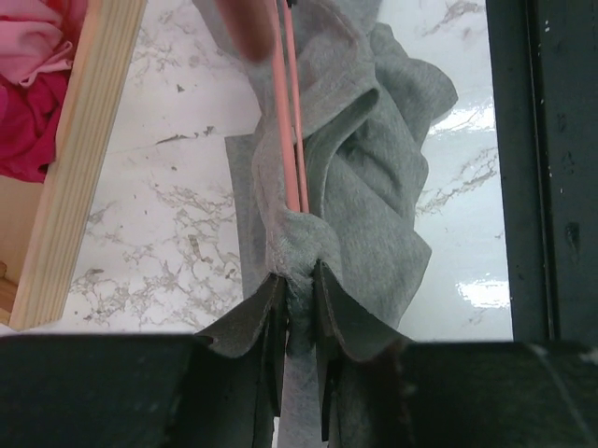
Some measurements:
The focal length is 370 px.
Q: If you measured straight from the spot at (235,434) to the spot at (501,179) with a ruler, what would you get? [centimetres]
A: around 31.6 centimetres
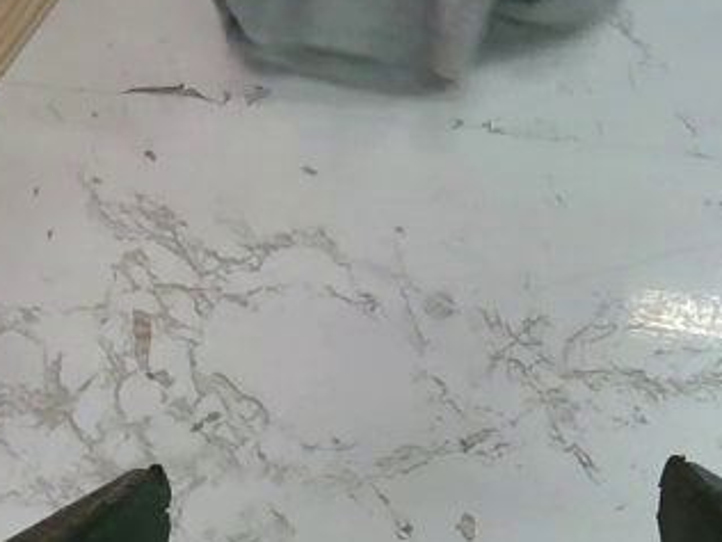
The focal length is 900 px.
Q: If you measured straight from the spot at (19,458) to the spot at (606,332) with a ruler, what would you get? [centimetres]
A: around 26.5 centimetres
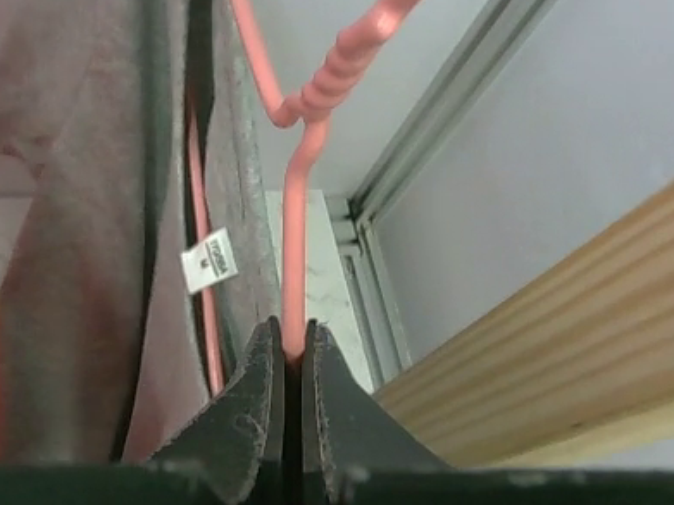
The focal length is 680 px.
Q: If you measured straight from the spot at (397,343) to the spot at (578,285) with a ruler, what would you get? [centimetres]
A: around 53.4 centimetres
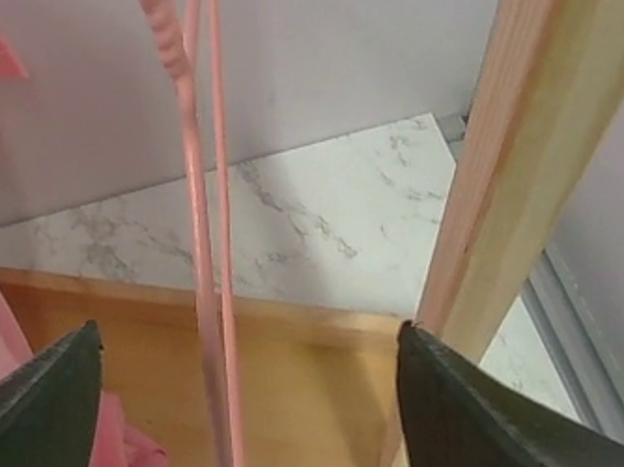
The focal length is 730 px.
Q: If you measured straight from the spot at (182,191) to the spot at (70,25) with a ruler, what would you get? [centimetres]
A: around 22.6 centimetres
